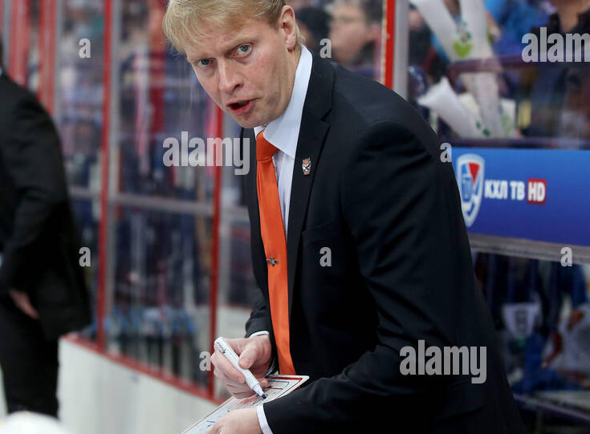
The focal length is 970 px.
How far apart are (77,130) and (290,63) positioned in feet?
15.2

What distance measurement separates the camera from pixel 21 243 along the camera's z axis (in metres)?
3.79

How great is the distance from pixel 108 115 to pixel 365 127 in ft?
13.1

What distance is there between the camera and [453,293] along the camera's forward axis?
1.74 meters

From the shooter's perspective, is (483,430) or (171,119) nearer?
(483,430)

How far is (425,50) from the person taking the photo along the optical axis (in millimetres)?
3256

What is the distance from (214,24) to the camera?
68.8 inches

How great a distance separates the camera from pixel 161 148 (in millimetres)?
5013

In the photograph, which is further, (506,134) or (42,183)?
(42,183)

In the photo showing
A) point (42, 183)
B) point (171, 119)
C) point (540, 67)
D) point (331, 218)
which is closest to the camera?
point (331, 218)

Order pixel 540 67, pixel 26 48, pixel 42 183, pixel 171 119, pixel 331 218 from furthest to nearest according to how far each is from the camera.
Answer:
pixel 26 48 → pixel 171 119 → pixel 42 183 → pixel 540 67 → pixel 331 218

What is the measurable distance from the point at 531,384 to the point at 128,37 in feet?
10.00

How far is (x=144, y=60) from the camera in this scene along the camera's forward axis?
5.14 metres

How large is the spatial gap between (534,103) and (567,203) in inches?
14.5

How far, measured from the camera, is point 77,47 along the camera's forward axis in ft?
20.9

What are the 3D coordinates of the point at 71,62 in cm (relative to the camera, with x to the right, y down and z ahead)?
(-149, -103, 639)

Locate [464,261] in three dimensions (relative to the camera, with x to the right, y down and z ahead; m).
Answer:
(0.30, 0.08, 1.79)

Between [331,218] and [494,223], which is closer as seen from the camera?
[331,218]

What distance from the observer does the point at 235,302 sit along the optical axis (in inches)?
175

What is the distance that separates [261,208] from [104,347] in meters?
3.64

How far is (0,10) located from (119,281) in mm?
3560

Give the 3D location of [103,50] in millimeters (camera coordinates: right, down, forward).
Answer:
(-1118, -975, 5608)

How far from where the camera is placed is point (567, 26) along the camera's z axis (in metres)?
2.91
